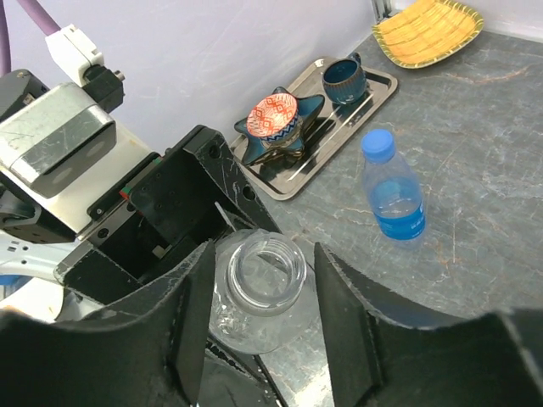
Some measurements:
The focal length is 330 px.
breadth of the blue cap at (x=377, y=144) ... 3.2 centimetres.
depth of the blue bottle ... 37.1 centimetres.
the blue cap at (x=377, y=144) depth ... 33.6 centimetres.
